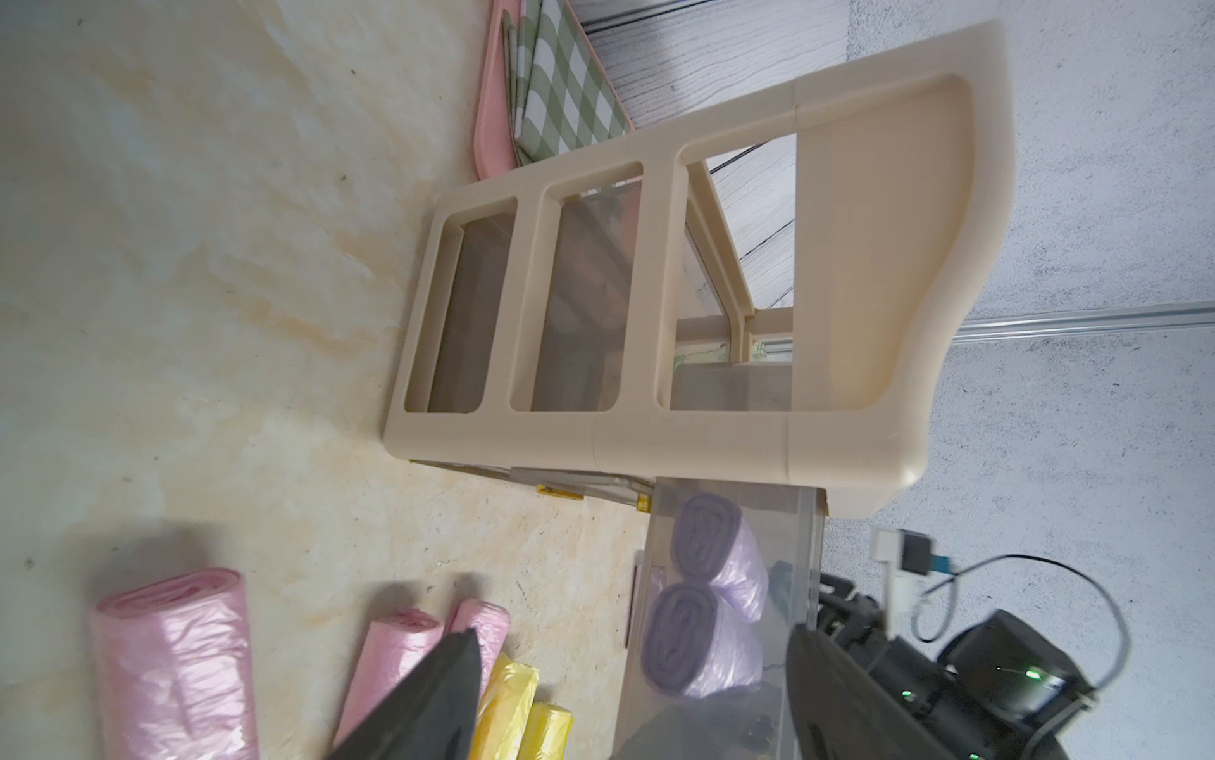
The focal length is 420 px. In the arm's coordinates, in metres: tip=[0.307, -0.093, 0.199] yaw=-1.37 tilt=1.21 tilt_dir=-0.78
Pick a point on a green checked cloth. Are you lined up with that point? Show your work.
Green checked cloth: pixel (571, 106)
Spot straight below the gripper: (207, 551)
Offset right in the image ~ 0.227 m
Offset up in the image ~ 0.326 m
Image right, in the arm's axes = (cos(yaw), sin(yaw)) = (cos(-1.37), sin(-1.37)) = (0.199, -0.980)
Image up, in the arm's axes = (-sin(yaw), cos(yaw)) = (0.980, 0.199)
Move = offset right * image right + offset up * image up = 0.227 * (0.199, -0.980) + 0.326 * (0.980, 0.199) = (0.365, -0.158) m
Target = tip + move = (0.307, -0.093) + (0.365, -0.158) = (0.672, -0.251) m
Distance to move = sqrt(0.365**2 + (-0.158)**2) = 0.398 m
Lined up (within 0.02 m)? 0.398 >= 0.02, so no
